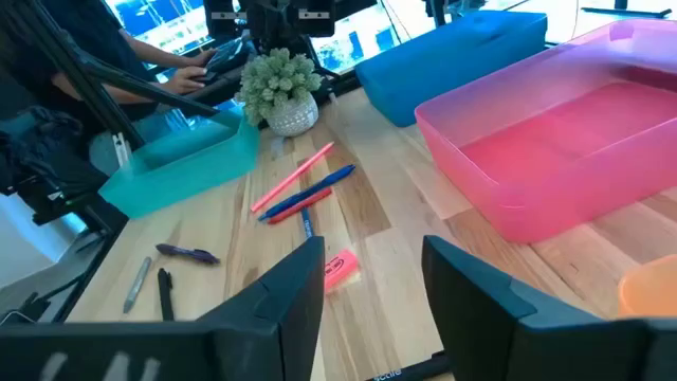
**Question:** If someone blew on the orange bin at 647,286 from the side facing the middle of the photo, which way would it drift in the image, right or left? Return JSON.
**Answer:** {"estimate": "right"}

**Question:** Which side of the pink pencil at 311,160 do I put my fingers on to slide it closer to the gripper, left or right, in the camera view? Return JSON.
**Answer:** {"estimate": "left"}

